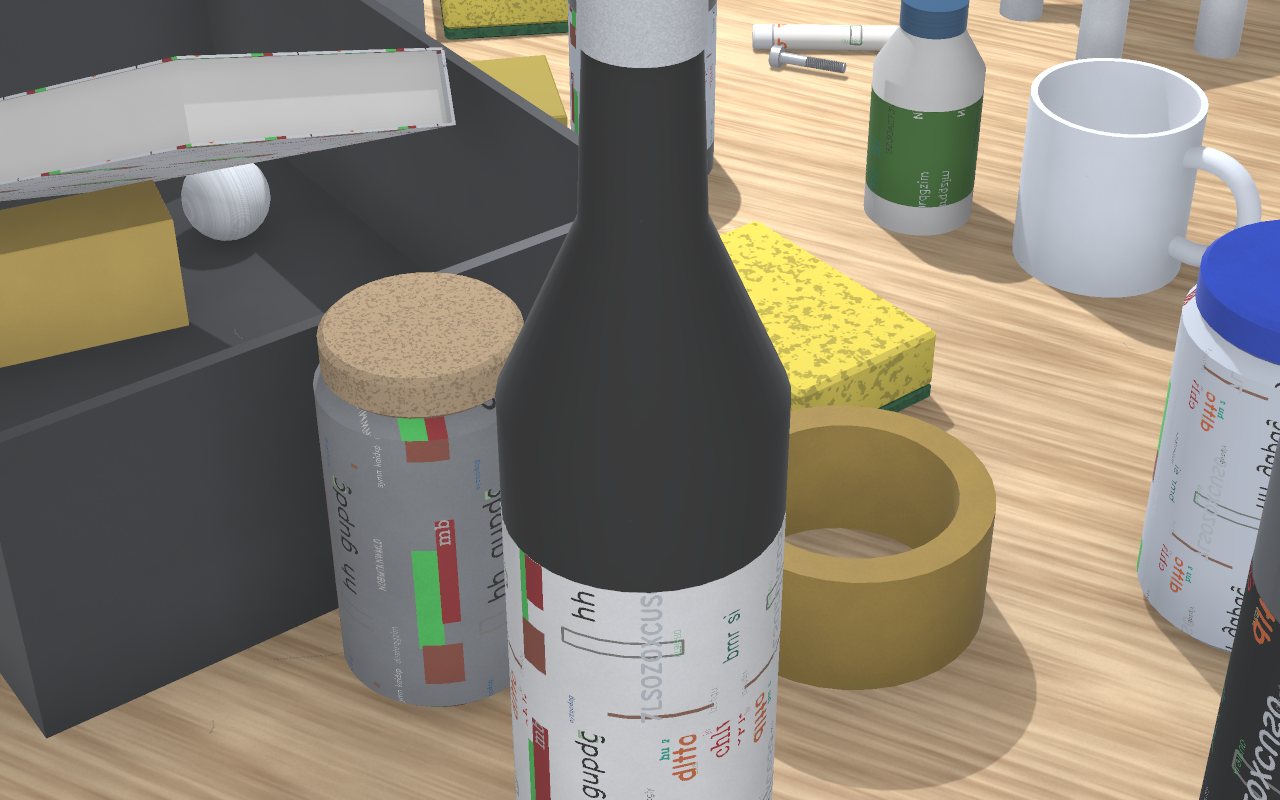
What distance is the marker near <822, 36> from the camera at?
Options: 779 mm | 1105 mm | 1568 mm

1105 mm

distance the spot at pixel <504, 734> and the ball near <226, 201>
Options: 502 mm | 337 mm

337 mm

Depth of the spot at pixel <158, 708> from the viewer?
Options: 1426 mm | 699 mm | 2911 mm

699 mm

